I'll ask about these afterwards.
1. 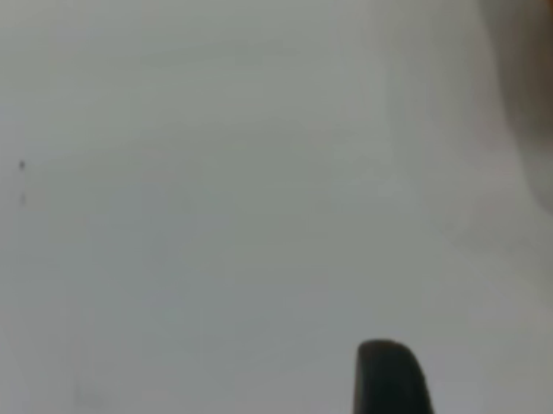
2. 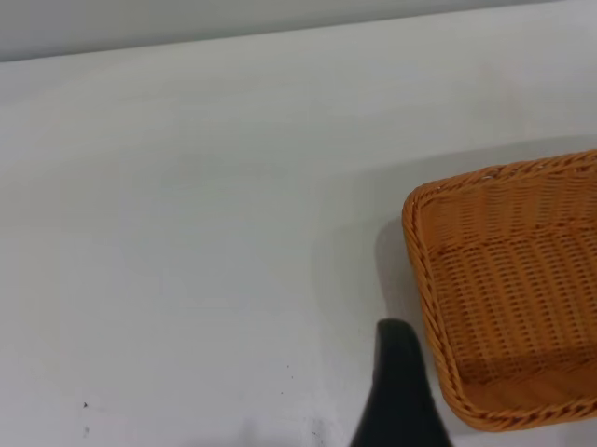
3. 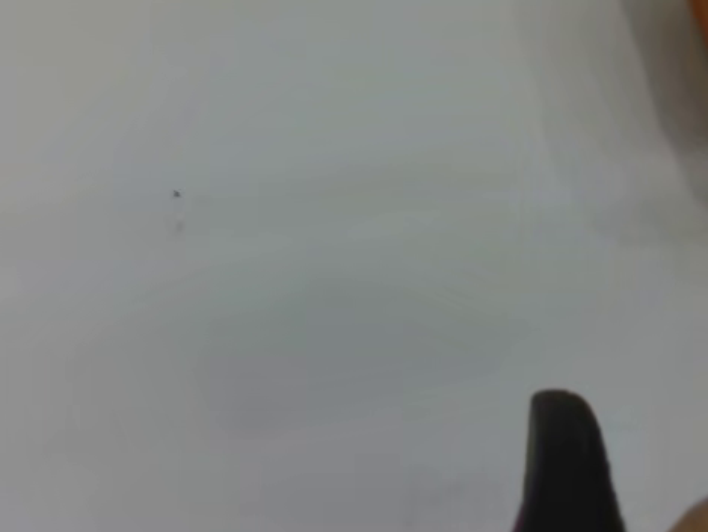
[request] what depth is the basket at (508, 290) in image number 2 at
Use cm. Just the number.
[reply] 53
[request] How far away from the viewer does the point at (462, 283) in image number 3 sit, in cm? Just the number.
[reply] 46
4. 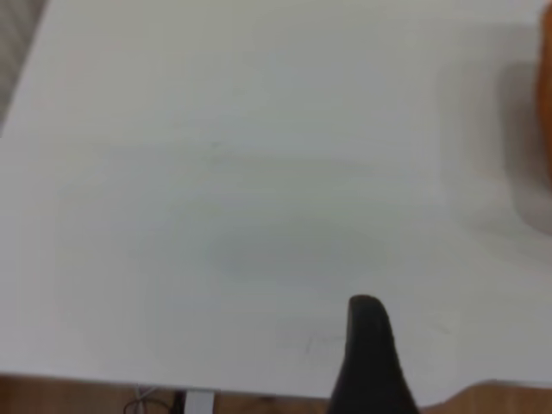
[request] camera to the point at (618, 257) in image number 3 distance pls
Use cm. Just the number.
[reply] 46
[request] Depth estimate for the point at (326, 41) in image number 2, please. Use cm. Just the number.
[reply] 64
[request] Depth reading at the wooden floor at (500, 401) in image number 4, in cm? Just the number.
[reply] 95
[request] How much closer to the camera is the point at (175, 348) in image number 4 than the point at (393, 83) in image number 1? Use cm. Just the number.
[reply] 9
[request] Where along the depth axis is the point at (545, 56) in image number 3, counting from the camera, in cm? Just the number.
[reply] 53
